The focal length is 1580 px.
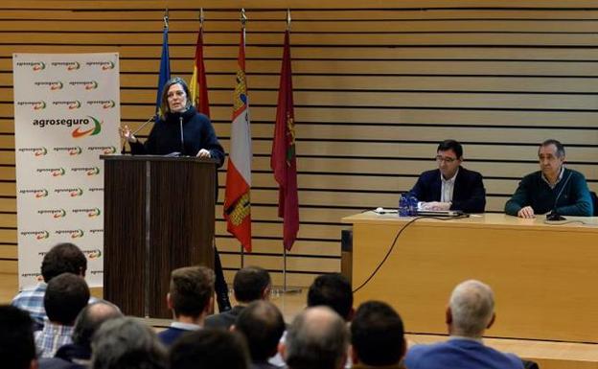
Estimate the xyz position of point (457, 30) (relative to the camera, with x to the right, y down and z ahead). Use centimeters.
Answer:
(142, -138, 1410)

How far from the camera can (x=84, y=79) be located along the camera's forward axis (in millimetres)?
12510

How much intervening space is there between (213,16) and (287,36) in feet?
4.90

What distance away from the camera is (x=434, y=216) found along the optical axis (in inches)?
387

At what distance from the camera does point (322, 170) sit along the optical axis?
14636 millimetres

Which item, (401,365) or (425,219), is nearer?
(401,365)

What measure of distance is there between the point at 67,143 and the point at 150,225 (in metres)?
3.93

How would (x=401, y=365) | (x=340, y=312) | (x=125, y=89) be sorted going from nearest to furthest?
(x=401, y=365) < (x=340, y=312) < (x=125, y=89)

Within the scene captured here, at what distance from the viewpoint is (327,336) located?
13.6 ft

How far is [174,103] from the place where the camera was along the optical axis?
392 inches

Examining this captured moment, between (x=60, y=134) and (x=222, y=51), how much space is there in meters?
2.78

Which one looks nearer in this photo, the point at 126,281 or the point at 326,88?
the point at 126,281

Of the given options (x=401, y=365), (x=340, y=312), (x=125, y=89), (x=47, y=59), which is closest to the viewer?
(x=401, y=365)

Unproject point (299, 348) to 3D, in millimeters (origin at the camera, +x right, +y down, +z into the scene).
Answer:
(1, 430, 4145)

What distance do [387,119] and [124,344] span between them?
10.8 meters

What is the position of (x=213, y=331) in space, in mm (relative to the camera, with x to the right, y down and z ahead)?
(-186, 318, 3428)

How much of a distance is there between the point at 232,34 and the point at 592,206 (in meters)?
5.02

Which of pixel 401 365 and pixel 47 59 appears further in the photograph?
pixel 47 59

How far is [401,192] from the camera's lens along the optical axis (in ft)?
47.5

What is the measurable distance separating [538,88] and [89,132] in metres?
4.03

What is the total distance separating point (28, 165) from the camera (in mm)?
12614

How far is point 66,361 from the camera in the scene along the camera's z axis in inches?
188

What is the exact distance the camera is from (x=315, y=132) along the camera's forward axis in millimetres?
14636
